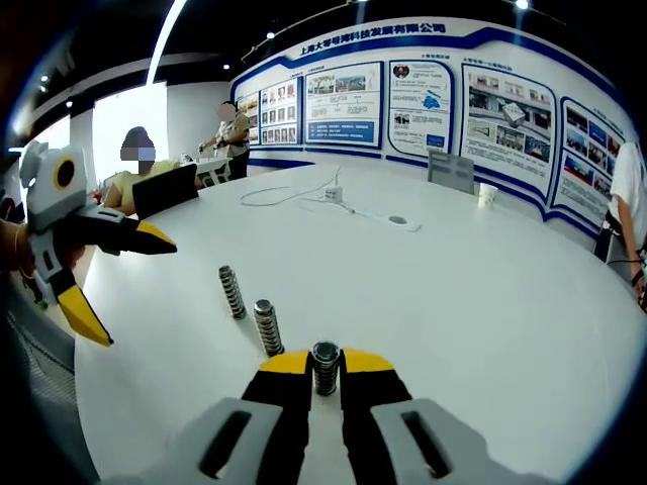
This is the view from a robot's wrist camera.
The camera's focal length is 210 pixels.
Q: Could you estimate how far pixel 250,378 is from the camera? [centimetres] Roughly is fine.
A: 14 cm
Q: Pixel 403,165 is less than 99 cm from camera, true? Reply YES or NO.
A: NO
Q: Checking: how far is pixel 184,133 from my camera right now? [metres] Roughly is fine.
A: 3.14 m
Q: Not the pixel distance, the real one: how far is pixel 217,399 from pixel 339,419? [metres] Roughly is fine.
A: 0.09 m
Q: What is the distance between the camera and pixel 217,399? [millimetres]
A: 116 mm
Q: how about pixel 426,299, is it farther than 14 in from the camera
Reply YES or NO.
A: NO
